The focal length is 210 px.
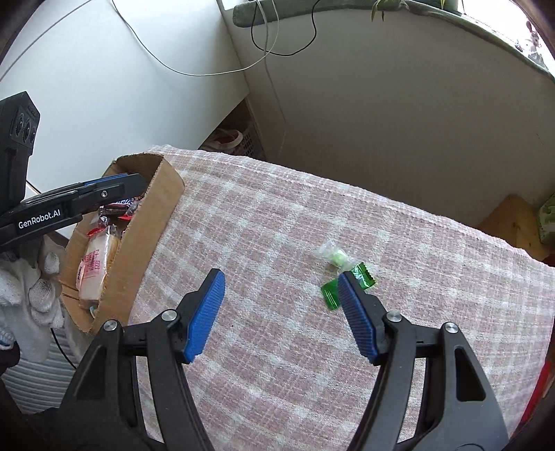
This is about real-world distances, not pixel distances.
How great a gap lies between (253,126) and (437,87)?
643mm

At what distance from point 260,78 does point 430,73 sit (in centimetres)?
47.7

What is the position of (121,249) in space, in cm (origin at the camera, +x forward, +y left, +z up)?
(19.0, 17.7, -3.4)

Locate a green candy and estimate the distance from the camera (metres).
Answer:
[331,293], 0.184 metres

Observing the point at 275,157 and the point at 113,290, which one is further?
the point at 275,157

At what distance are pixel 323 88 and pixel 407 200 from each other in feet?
1.611

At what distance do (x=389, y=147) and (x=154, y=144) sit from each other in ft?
2.073

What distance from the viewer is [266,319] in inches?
7.38

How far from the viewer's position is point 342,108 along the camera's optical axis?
521mm

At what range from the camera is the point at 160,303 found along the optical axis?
214 mm

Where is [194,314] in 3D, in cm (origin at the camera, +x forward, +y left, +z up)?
(7.6, 3.4, -3.9)

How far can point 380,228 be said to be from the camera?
20.5 centimetres

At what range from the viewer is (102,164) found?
1.020ft

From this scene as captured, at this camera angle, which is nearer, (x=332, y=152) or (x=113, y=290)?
(x=113, y=290)

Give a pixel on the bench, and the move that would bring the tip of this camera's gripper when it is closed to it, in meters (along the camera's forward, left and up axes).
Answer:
(278, 243), offset (0.093, 0.002, 0.011)

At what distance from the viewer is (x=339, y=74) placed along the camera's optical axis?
0.435 m

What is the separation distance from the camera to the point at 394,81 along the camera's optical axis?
0.376 metres

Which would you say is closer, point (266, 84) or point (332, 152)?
point (266, 84)

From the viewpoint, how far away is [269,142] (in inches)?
31.91
